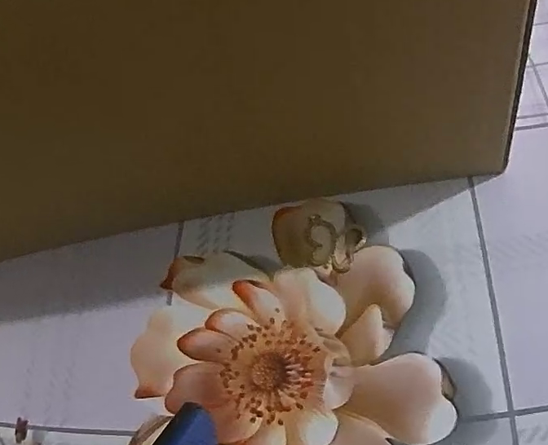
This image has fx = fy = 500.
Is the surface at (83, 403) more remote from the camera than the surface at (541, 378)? Yes.
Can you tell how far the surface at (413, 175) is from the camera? 15.4 centimetres.
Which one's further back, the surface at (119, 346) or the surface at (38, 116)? The surface at (119, 346).
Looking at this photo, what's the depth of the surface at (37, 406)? 15.4 centimetres.
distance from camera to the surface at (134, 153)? 14.3 centimetres.
